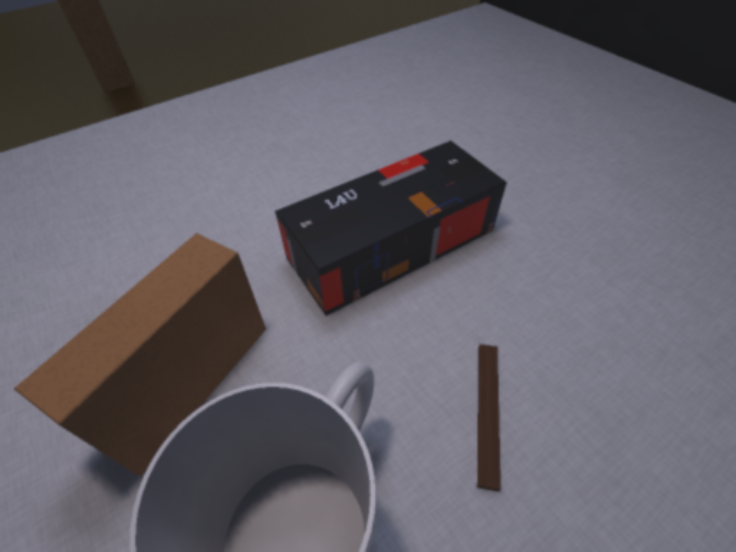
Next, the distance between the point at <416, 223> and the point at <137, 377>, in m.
About 0.20 m.
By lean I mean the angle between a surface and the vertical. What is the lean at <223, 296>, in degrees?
About 0 deg.
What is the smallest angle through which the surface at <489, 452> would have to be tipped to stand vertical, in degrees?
About 90 deg.
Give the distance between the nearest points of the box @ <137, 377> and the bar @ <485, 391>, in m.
About 0.16 m.
